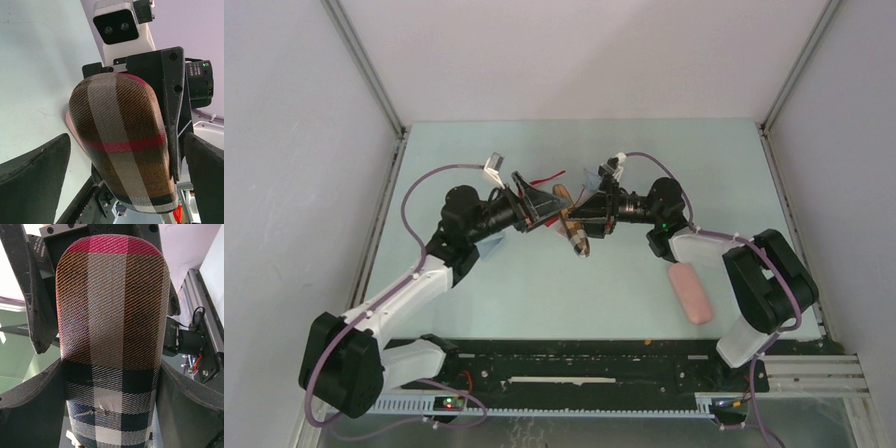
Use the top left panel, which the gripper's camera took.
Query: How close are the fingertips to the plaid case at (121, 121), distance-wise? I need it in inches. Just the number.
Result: 1.4
